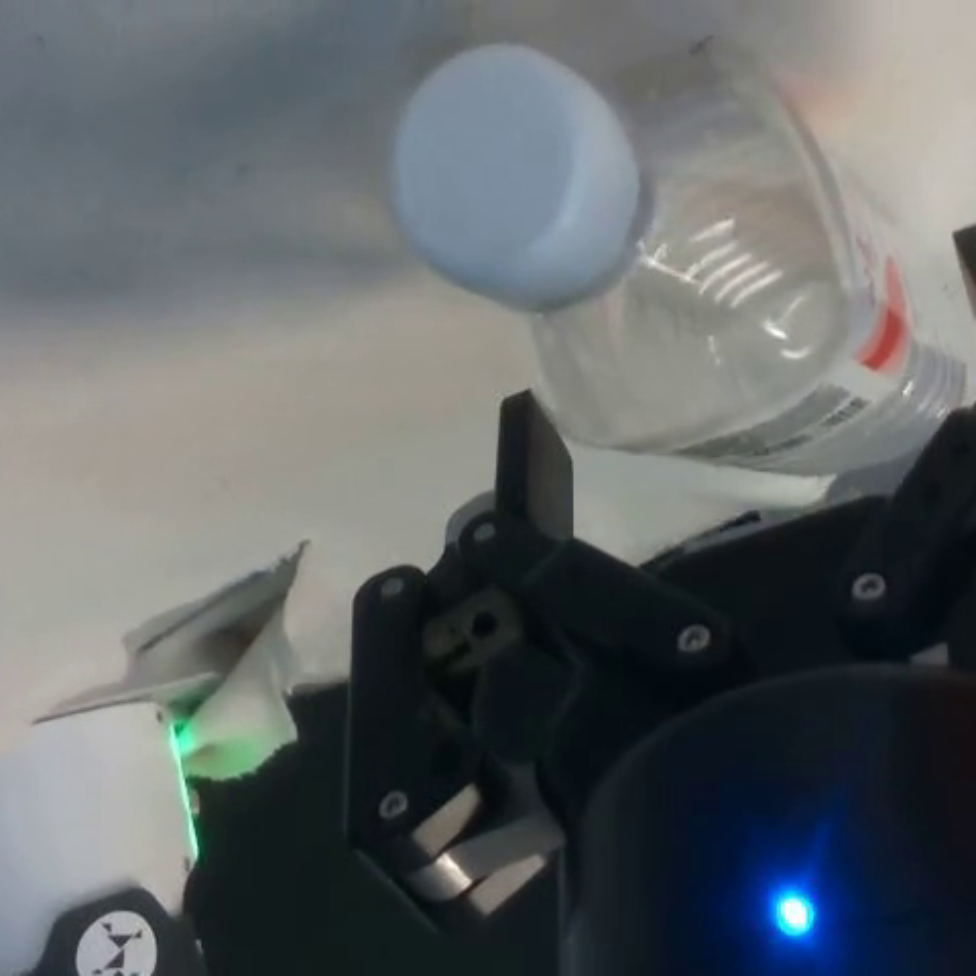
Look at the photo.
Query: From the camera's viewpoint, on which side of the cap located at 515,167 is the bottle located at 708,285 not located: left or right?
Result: left
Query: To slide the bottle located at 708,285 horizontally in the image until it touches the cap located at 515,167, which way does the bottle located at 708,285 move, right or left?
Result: left
